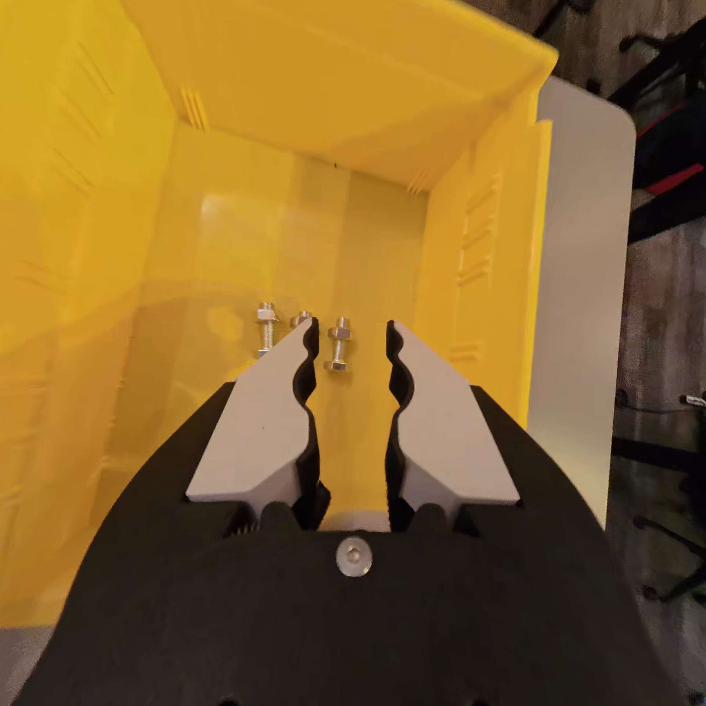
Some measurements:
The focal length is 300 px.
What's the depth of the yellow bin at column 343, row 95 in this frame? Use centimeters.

About 17.1 cm

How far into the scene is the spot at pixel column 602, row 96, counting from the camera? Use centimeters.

About 181.5 cm

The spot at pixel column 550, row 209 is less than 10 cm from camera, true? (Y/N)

N

